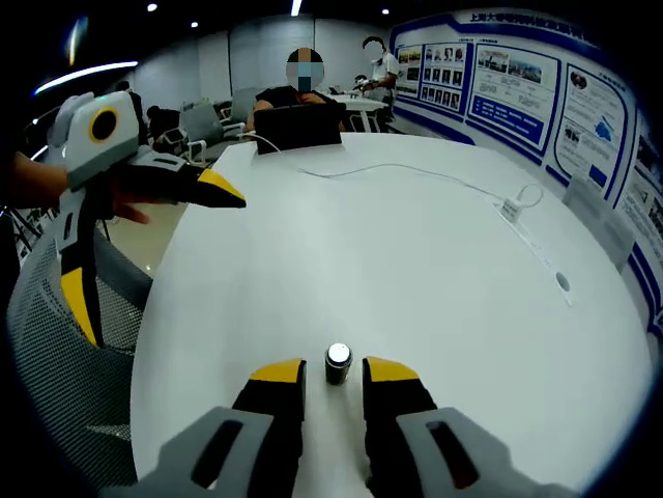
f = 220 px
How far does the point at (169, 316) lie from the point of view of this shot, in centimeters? 17.3 cm
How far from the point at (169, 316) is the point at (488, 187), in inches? 25.0 in
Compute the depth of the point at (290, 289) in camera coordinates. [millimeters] 207 mm
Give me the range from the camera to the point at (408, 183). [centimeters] 37.7 cm
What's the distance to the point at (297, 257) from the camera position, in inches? 9.3 in
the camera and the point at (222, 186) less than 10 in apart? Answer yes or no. yes
